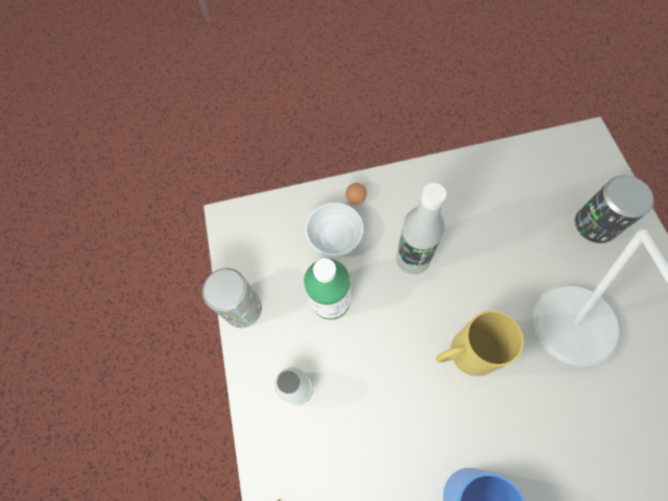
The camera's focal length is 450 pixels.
Between the point at (x=174, y=125) and the bottle at (x=328, y=288), what's the distance?
(a) 1672 mm
(b) 883 mm
(c) 467 mm
(d) 247 mm
(a) 1672 mm
Between the point at (x=62, y=473) and the ball at (x=356, y=193), what's the distance?
(a) 1448 mm
(b) 928 mm
(c) 595 mm
(d) 2261 mm
(a) 1448 mm
Between the point at (x=282, y=85) and the point at (x=511, y=135), what's the distance?
(a) 1926 mm
(b) 1051 mm
(b) 1051 mm
Between the point at (x=540, y=416) and the point at (x=616, y=358), what's the distance?
(a) 34 mm
(b) 158 mm
(c) 57 mm
(d) 95 mm
(b) 158 mm
Report the depth value at the point at (x=282, y=85).
(a) 2075 mm
(b) 4420 mm
(c) 9416 mm
(a) 2075 mm
How much distance separates the camera from the point at (x=616, y=358)?
(a) 220 mm
(b) 123 mm
(c) 394 mm
(d) 704 mm
(d) 704 mm
is the camera less than 1000 mm away from the point at (x=511, y=135)
(a) Yes
(b) No
(b) No
Estimate the camera's range to the point at (x=314, y=280).
(a) 635 mm
(b) 312 mm
(c) 2638 mm
(d) 1295 mm
(a) 635 mm
